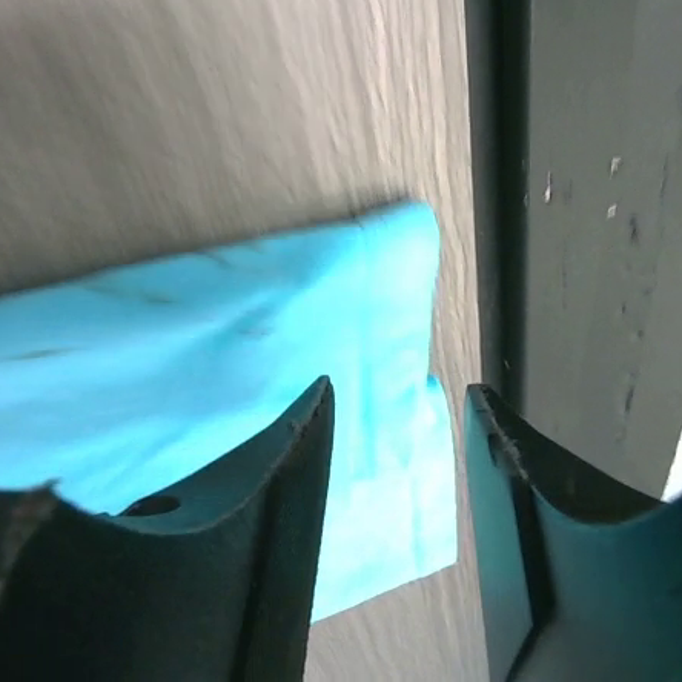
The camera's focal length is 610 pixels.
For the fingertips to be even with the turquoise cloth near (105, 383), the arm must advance 1.2 cm.
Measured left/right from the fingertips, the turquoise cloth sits 8.4 cm left.
